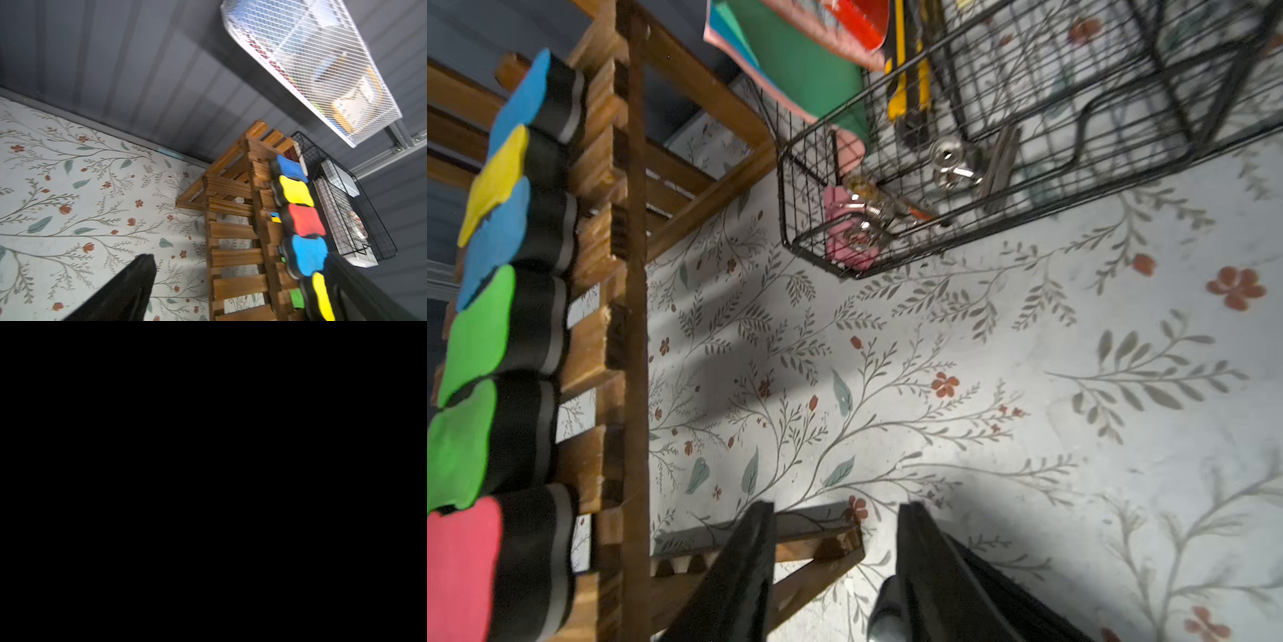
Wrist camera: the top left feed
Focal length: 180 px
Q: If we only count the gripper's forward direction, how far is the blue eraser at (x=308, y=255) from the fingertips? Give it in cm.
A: 6.9 cm.
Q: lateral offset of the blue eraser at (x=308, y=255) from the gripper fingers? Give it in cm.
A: Right by 7.8 cm.
